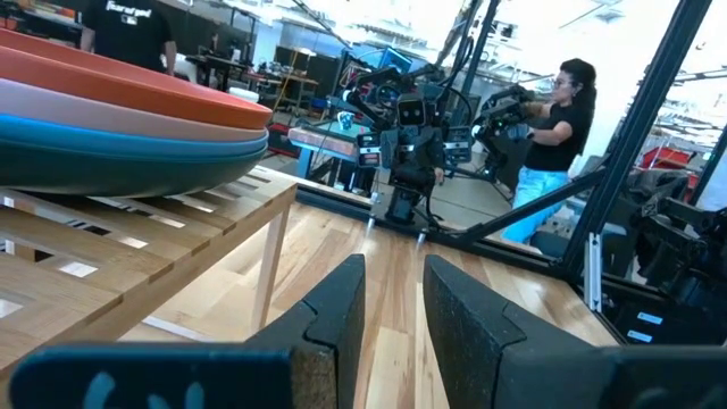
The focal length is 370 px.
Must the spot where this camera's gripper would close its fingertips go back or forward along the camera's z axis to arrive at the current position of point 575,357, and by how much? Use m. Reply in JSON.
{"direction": "back", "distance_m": 0.065}

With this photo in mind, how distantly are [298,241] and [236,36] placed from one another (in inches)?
147.68

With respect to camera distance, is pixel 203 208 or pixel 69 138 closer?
pixel 69 138

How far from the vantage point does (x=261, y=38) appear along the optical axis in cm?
387.8

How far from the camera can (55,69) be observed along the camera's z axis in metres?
0.125

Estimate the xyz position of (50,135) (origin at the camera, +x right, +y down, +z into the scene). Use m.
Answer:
(-0.112, -0.026, 0.129)

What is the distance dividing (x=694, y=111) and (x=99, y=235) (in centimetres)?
519.7

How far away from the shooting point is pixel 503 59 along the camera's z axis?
373.7 cm

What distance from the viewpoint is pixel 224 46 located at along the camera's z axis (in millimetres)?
3630

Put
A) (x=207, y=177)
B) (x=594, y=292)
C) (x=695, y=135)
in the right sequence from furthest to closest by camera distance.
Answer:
(x=695, y=135) → (x=594, y=292) → (x=207, y=177)

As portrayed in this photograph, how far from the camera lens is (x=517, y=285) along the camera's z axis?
0.658 m

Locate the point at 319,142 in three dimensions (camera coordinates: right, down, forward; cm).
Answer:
(-22.3, -31.5, 177.4)

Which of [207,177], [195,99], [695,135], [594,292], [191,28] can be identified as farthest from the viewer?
[695,135]

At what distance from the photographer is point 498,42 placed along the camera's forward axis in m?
3.708

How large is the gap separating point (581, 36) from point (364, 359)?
4226 millimetres

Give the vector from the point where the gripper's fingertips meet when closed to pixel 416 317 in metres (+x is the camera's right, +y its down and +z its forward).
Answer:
(0.055, 0.122, 0.365)

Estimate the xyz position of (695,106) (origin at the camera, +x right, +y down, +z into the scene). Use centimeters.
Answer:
(344.5, -106.3, 380.3)

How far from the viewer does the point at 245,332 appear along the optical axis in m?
0.362

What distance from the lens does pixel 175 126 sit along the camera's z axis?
0.158 m

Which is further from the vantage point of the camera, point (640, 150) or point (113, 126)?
point (640, 150)

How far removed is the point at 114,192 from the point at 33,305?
0.213 ft

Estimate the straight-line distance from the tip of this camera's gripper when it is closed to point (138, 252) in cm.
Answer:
10.7

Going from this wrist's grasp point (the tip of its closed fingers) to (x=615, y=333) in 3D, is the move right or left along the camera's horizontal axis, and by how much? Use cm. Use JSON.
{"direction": "right", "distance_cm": 38.5}

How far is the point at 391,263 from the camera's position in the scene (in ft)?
2.008

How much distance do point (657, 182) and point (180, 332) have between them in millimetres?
2419

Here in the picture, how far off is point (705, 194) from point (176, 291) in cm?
296.4

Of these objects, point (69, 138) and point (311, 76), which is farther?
point (311, 76)
